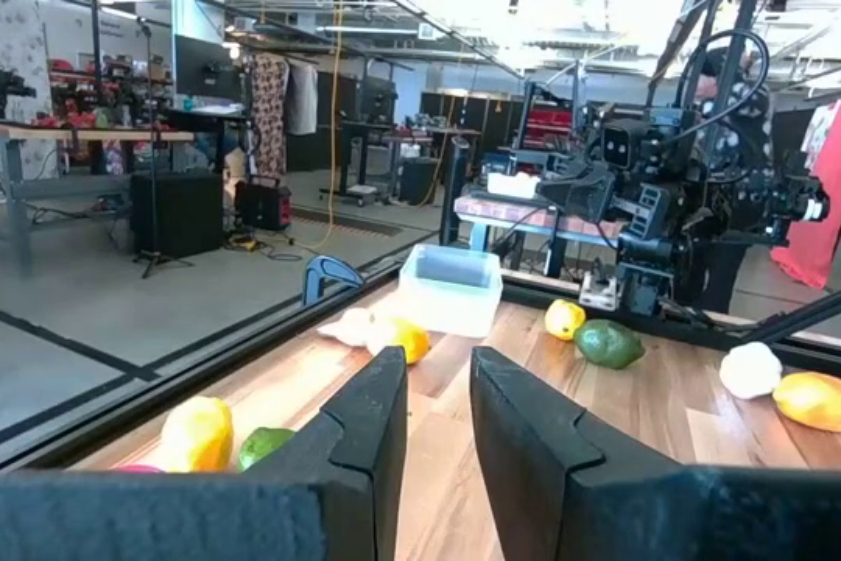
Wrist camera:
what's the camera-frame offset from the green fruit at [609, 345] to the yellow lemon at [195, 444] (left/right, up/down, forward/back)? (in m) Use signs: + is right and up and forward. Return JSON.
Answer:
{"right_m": -0.37, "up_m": -0.03, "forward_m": -0.25}
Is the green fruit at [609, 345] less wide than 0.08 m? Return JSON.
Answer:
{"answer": true}
